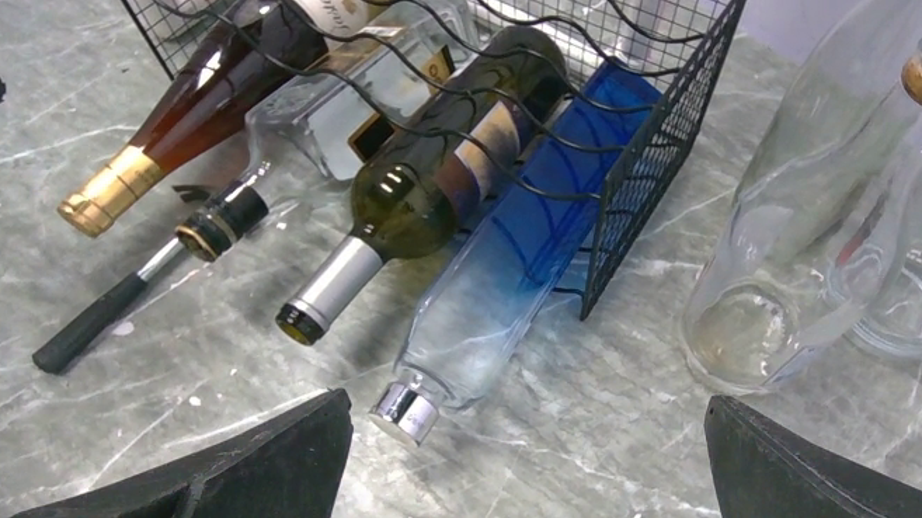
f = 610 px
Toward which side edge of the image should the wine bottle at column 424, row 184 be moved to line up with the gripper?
Right

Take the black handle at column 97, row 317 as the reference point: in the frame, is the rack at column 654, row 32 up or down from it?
Up

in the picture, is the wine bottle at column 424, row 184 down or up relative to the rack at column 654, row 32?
Down

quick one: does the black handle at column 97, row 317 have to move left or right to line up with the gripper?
Right

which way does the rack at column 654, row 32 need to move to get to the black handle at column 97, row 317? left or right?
Left

